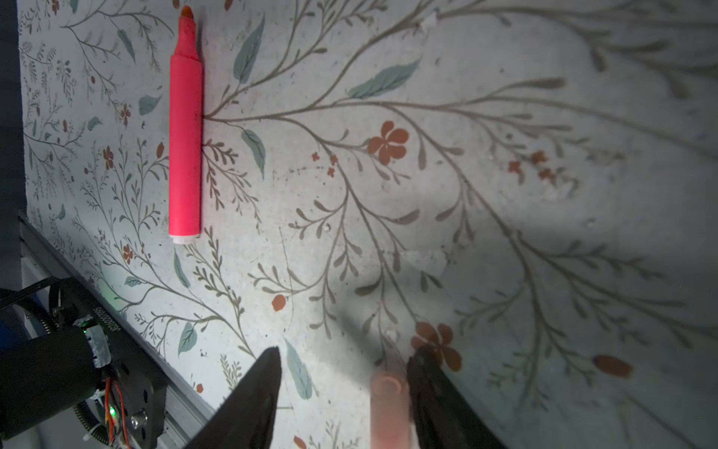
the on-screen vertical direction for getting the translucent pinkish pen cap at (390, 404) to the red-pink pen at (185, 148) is up
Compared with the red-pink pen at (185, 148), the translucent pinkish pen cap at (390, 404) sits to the right in the photo.
